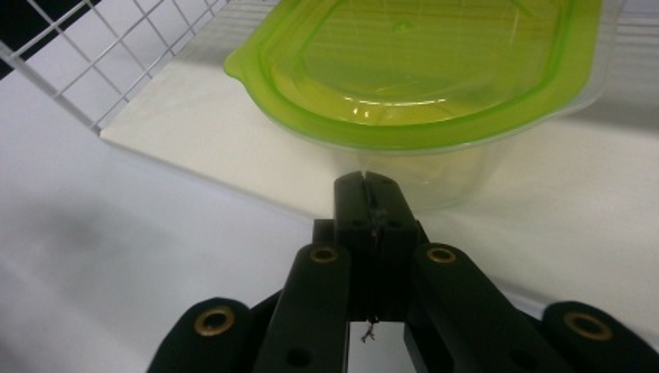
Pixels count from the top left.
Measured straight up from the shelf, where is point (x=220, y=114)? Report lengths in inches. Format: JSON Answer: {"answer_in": 0.0}
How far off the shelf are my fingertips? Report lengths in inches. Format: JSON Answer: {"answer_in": 1.1}
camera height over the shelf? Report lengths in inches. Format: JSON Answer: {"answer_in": 5.0}
